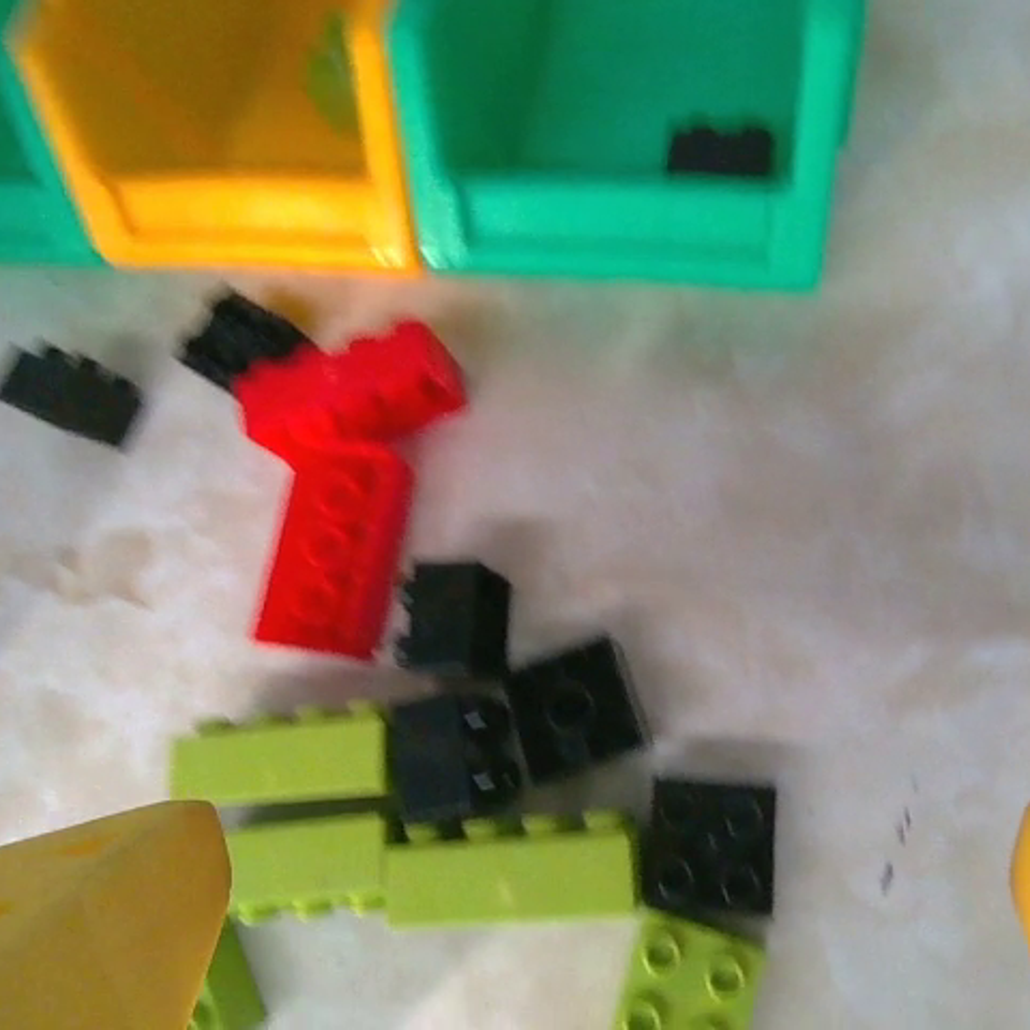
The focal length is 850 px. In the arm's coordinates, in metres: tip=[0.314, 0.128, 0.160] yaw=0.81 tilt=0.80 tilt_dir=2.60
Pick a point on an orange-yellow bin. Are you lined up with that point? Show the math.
Orange-yellow bin: pixel (222, 129)
Spot straight below the gripper: (727, 822)
Offset right in the image ≈ -0.182 m
Offset up in the image ≈ 0.249 m
Image right, in the arm's axes = (cos(yaw), sin(yaw)) = (cos(0.81), sin(0.81)) = (0.689, 0.724)
Image up, in the arm's axes = (-sin(yaw), cos(yaw)) = (-0.724, 0.689)
Move = offset right × image right + offset up × image up = -0.182 × (0.689, 0.724) + 0.249 × (-0.724, 0.689) = (-0.306, 0.040) m
Goal = tip + move = (0.314, 0.128) + (-0.306, 0.040) = (0.008, 0.168) m
Length of the move = √((-0.306)² + 0.040²) = 0.309 m
Lined up (within 0.02 m)? 0.309 ≥ 0.02, so no
